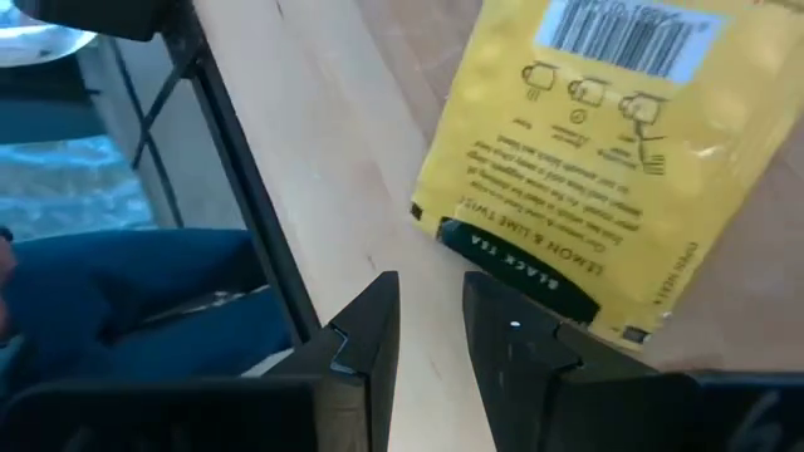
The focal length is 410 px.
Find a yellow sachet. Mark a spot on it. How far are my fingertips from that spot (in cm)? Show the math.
Where the fingertips would meet: pixel (439, 294), depth ≈ 10.9 cm
Yellow sachet: pixel (623, 104), depth ≈ 8.1 cm
Forward = object depth − fingertip depth = 8.1 − 10.9 = -2.8 cm
Right of the fingertips ≈ 3.4 cm
Down from the fingertips ≈ -4.2 cm
Distance = √(forward² + right² + down²) = √((-2.8)² + 3.4² + (-4.2)²) = 6.1 cm
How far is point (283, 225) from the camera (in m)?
0.15
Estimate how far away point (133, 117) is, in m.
1.93
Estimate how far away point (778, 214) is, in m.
0.07
